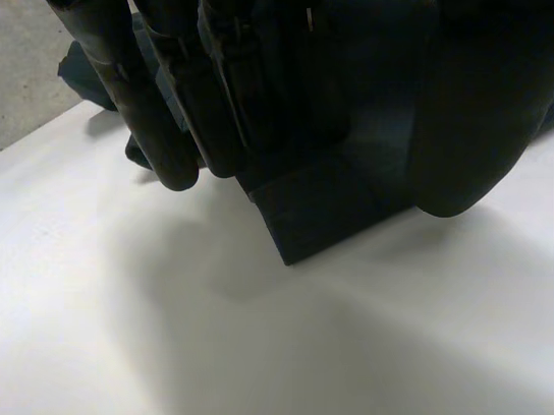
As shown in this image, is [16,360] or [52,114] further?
[52,114]

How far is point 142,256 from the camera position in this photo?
0.17 metres

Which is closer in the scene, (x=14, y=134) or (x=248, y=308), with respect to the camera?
(x=248, y=308)

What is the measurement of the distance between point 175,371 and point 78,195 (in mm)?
173

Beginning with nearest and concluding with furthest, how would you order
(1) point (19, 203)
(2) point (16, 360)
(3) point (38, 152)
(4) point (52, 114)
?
1. (2) point (16, 360)
2. (1) point (19, 203)
3. (3) point (38, 152)
4. (4) point (52, 114)

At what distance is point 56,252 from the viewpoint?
0.20 metres

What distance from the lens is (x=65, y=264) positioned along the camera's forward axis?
18.5cm

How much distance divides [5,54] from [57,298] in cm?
48.1

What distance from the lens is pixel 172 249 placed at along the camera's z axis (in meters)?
0.16

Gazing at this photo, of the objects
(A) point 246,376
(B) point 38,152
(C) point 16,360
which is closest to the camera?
(A) point 246,376

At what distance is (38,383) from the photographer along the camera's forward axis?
130 millimetres

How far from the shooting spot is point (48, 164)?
34.6 centimetres

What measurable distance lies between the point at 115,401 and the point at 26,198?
0.23 m

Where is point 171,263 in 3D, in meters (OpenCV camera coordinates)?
(-0.040, 0.021, 0.153)

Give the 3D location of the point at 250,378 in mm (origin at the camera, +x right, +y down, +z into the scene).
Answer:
(-7, 44, 103)

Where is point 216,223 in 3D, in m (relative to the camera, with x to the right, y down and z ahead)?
(-0.024, 0.006, 0.164)

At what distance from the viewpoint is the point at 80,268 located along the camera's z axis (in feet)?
0.58

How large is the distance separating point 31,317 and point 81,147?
21.6 centimetres

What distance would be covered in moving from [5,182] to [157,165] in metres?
0.30

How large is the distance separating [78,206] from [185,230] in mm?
101

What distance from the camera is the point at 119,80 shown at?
118 mm

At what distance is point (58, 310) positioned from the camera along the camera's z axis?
0.16 meters

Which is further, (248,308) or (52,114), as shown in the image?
(52,114)
